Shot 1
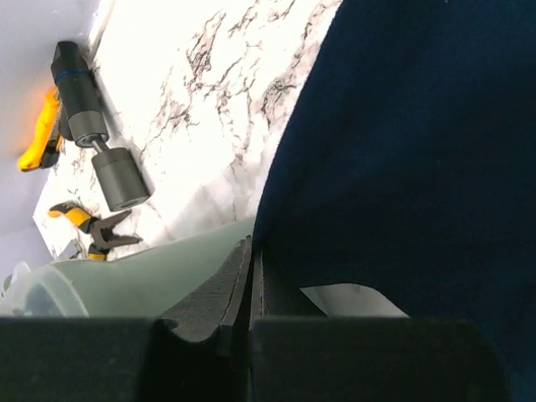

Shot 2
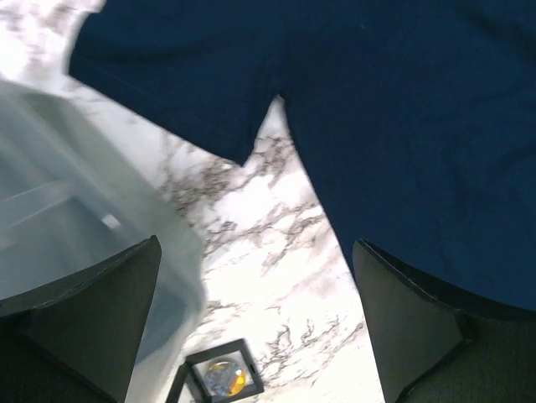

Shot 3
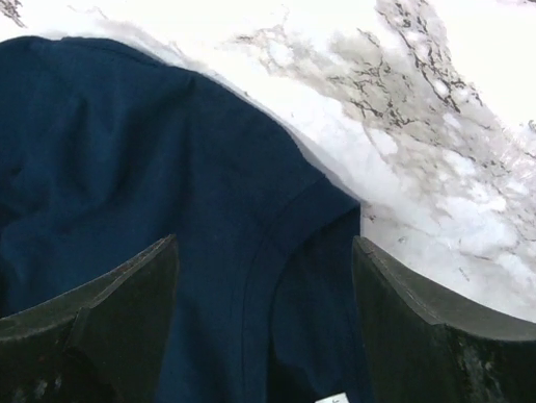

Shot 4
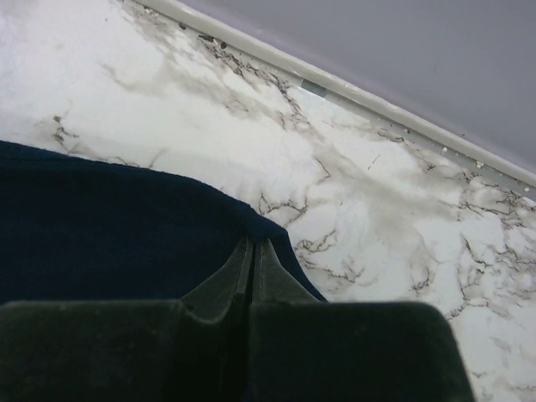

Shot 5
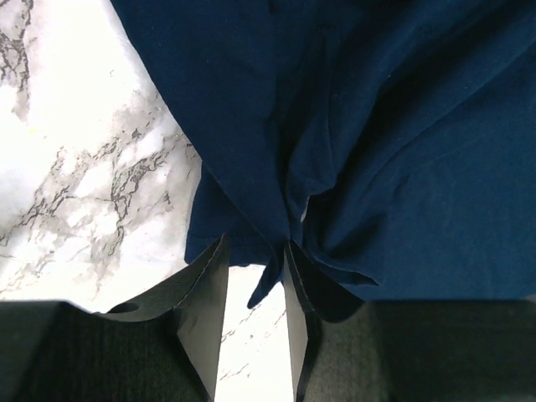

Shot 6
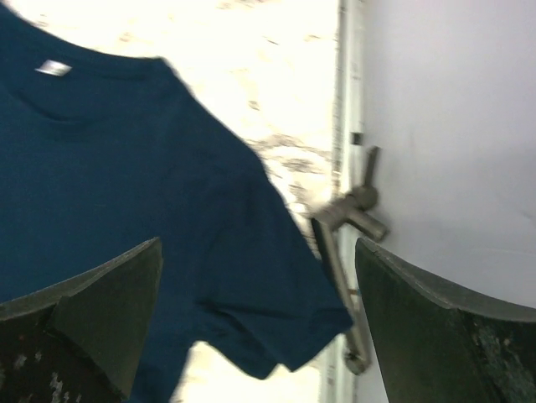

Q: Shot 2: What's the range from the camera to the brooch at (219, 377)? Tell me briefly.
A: 35.6 cm from the camera.
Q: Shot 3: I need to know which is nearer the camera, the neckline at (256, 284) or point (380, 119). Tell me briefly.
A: Point (380, 119), I think.
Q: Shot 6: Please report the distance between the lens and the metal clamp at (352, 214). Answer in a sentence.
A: The camera is 33.1 cm from the metal clamp at (352, 214).
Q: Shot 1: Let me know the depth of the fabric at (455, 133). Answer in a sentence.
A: The camera is 13.5 cm from the fabric at (455, 133).
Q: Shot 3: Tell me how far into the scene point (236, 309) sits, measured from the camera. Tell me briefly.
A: Estimated at 20.0 cm.
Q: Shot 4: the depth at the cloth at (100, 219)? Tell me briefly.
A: About 16.1 cm.
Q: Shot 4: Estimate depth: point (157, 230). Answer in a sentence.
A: It's about 16.5 cm away.
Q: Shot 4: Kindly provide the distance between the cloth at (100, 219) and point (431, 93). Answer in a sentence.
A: They're about 21.6 cm apart.
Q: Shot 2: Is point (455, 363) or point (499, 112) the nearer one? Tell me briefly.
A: Point (455, 363), by the look of it.
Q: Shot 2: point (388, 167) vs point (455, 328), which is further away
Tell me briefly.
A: Point (388, 167), I'd say.
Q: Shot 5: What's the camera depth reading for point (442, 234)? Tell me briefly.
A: Maybe 21.8 cm.
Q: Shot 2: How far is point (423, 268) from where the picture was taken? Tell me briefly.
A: 34.1 cm, roughly.
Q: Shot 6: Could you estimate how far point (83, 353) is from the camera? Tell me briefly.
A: 8.7 cm from the camera.
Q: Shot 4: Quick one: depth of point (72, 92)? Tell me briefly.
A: Around 16.5 cm.
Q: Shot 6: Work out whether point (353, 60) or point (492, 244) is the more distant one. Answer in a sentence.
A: The farther one is point (353, 60).
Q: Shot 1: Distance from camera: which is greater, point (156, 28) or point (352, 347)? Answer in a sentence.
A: Point (156, 28) is deeper.
